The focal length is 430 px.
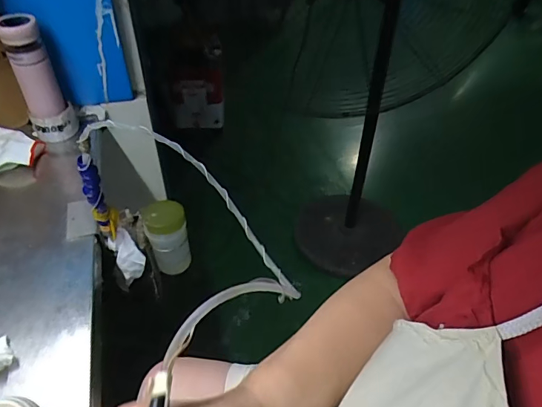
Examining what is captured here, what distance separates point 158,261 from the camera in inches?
32.08

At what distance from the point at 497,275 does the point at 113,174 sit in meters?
1.038

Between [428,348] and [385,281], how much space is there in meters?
0.133

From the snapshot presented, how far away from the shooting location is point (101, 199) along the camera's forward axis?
0.670 metres

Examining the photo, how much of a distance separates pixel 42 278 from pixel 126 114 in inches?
19.68

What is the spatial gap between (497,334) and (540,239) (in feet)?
0.168

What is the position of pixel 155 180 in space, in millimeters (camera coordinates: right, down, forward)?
(-313, -61, 1155)

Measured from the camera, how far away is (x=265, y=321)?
4.582ft

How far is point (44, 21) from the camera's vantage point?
34.55 inches

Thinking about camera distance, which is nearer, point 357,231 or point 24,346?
point 24,346

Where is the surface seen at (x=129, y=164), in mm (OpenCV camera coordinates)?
(-361, -99, 1087)

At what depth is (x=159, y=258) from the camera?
81.2cm

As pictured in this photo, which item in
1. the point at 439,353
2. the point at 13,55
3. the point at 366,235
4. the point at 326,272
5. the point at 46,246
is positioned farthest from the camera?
the point at 366,235

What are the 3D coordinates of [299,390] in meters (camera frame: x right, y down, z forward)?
(0.019, 0.123, 0.281)

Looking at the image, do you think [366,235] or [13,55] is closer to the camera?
[13,55]

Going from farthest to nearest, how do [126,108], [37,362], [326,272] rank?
[326,272]
[126,108]
[37,362]

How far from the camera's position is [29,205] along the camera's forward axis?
75.7 cm

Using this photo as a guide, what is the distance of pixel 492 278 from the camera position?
8.66 inches

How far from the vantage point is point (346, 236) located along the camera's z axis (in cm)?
156.5

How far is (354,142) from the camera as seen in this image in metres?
2.284

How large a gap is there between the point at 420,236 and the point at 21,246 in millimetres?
633

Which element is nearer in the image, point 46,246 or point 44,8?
point 46,246

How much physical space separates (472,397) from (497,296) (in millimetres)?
51
